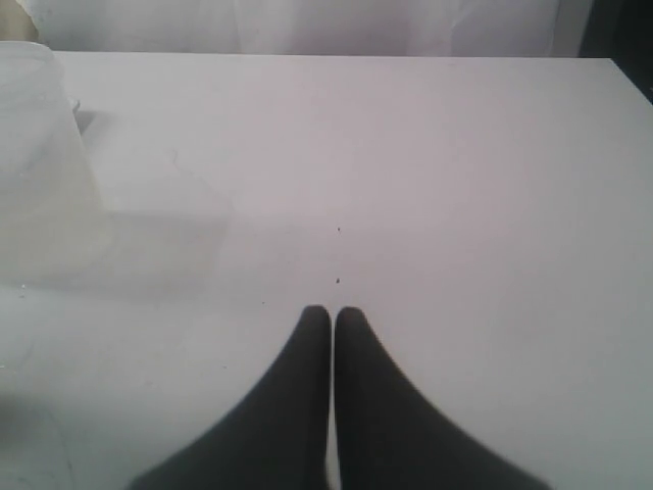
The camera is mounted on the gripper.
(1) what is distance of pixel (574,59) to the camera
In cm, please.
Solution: 60.7cm
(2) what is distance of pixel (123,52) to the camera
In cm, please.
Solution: 69.4cm
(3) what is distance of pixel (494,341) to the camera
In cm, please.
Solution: 26.9cm
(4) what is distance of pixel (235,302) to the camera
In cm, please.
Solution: 29.8cm
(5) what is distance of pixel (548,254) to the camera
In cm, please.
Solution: 32.4cm
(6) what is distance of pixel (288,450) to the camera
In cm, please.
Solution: 6.3cm
